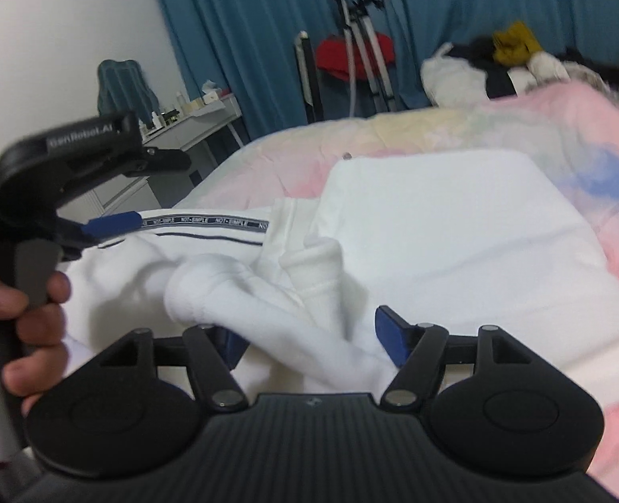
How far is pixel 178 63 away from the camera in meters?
1.685

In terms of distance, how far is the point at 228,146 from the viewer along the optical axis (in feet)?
6.645

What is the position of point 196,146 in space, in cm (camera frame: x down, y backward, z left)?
(-73.6, -188.9, 80.0)

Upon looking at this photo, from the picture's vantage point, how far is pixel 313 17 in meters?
1.262

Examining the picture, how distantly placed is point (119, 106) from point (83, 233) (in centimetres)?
164.0

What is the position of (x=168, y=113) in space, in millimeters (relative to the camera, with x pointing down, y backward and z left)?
(-833, -1514, 860)

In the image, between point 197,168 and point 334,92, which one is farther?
point 197,168

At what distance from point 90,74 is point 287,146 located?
5.103 feet

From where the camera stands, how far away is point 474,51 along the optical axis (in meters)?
0.927

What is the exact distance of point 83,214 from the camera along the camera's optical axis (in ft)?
3.333

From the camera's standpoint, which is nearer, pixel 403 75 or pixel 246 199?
pixel 246 199

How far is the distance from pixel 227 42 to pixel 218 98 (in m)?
0.395

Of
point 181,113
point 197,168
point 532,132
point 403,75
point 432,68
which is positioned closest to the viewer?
point 532,132

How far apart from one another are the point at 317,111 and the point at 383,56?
487 millimetres

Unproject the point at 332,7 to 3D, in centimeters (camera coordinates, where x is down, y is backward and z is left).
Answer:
(-130.7, -118.6, -11.6)

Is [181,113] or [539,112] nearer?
[539,112]

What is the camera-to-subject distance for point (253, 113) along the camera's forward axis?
5.991 ft

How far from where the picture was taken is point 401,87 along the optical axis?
1361mm

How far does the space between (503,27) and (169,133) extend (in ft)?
5.959

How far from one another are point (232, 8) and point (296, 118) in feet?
2.918

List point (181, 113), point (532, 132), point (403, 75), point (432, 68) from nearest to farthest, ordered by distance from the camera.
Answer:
point (532, 132) → point (432, 68) → point (403, 75) → point (181, 113)

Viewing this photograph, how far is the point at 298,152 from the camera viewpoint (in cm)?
54.9

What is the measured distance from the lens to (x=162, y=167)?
0.179 m
